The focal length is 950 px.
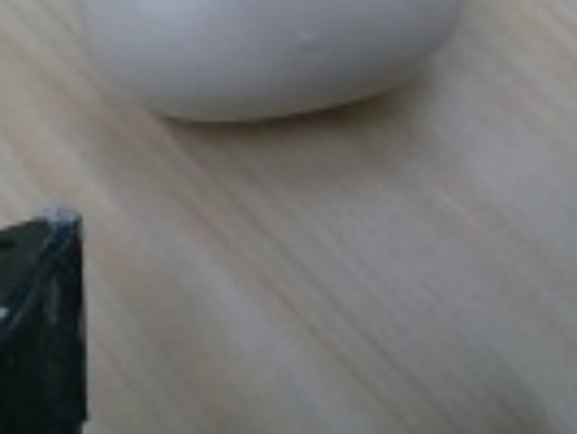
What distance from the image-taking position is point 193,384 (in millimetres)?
126

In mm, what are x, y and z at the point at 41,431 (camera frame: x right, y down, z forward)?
(-21, 18, 81)

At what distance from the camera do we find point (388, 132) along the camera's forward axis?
14.0 cm

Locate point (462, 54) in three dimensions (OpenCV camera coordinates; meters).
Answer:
(0.027, -0.025, 0.145)

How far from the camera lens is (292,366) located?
0.417 ft

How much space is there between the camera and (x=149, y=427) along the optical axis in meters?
0.124

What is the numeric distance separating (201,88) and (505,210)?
0.157 ft

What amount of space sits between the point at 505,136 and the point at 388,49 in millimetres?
30

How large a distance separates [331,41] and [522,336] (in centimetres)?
4.8

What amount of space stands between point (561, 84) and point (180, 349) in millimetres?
70

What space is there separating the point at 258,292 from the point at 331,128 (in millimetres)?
27

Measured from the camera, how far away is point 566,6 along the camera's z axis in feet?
0.488

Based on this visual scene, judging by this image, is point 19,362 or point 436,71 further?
point 436,71

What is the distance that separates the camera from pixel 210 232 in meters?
0.133

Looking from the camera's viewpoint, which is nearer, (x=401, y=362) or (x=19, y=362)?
(x=19, y=362)

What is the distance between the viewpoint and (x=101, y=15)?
0.121 metres

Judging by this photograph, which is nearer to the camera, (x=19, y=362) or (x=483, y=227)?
(x=19, y=362)

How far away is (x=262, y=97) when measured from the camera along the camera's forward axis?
12.1 cm

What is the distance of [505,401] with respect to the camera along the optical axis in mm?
127

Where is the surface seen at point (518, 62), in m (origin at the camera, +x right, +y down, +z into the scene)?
(0.035, -0.024, 0.145)
